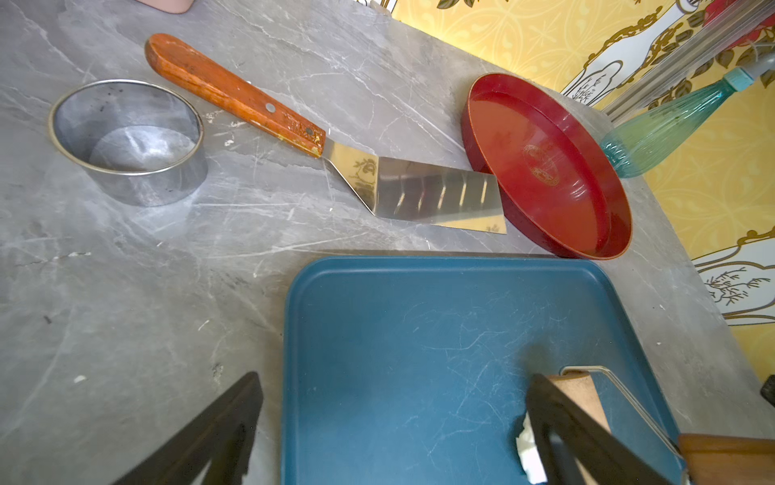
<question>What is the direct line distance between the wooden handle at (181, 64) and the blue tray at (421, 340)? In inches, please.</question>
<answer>9.5 inches.</answer>
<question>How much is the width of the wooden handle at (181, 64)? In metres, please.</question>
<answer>0.024 metres.</answer>
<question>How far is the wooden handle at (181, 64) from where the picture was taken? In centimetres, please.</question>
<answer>16.8 centimetres.</answer>
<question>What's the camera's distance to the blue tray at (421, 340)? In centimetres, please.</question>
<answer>21.6 centimetres.</answer>
